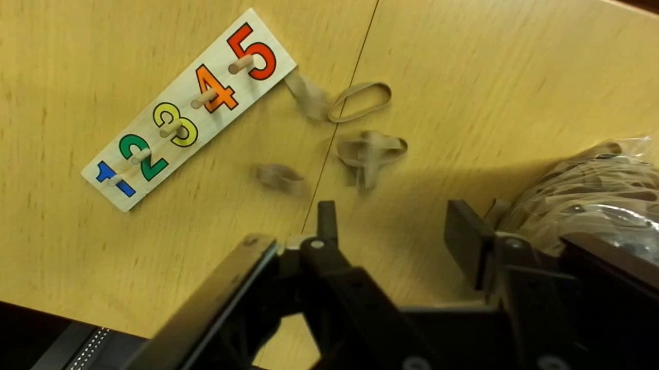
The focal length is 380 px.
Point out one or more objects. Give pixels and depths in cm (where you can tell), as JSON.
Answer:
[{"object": "board", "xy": [267, 36], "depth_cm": 28.5}, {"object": "table", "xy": [437, 46], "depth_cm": 29.1}, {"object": "blurred band", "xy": [280, 178]}, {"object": "bag", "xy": [612, 189], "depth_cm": 24.4}]

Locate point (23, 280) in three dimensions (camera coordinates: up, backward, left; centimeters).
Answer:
(-10.4, -40.9, 33.0)

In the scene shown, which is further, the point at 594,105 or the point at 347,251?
the point at 347,251

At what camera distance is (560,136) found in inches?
12.38

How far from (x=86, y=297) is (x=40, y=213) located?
0.11 meters

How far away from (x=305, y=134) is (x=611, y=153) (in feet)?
0.81

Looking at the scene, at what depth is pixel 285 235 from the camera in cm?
37.0

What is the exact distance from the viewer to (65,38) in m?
0.30

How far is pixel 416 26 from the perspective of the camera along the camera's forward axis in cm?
28.6

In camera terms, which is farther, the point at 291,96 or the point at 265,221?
the point at 265,221

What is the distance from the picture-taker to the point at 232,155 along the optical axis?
0.34 metres

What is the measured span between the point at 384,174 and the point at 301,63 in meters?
0.12

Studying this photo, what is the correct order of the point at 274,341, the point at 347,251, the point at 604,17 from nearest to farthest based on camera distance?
the point at 604,17
the point at 347,251
the point at 274,341

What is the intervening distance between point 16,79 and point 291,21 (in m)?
0.24

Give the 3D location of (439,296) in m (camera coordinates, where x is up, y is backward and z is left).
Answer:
(-0.115, -0.390, -0.114)

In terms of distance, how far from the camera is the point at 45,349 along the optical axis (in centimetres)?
44.3

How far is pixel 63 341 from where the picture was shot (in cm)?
44.5

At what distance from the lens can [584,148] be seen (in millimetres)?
318
